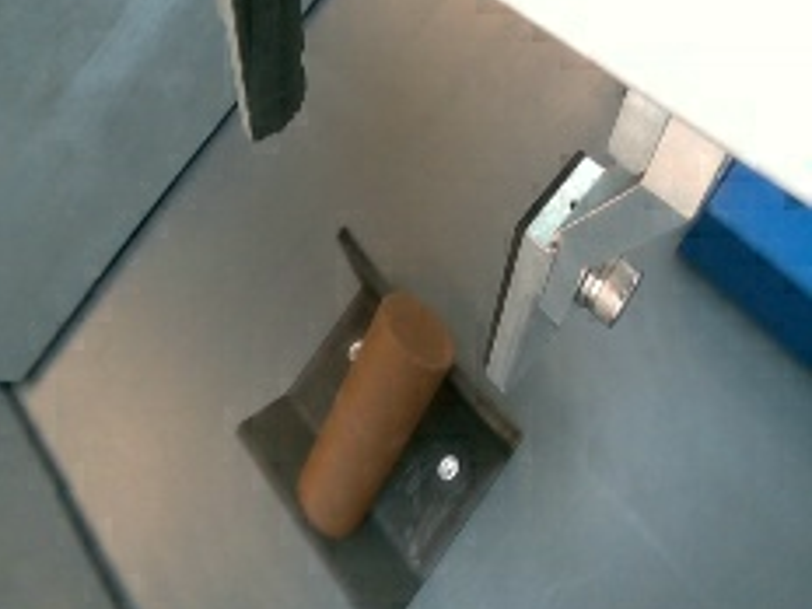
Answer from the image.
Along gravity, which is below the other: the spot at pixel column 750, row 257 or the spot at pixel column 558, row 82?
spot at pixel column 558, row 82
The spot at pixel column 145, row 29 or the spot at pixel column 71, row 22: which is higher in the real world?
spot at pixel column 71, row 22
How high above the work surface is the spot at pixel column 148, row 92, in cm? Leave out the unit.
3.7
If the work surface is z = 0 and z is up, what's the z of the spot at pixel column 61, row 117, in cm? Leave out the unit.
5.7
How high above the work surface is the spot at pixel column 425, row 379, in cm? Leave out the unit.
8.8
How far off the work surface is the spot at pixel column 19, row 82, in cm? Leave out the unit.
7.6
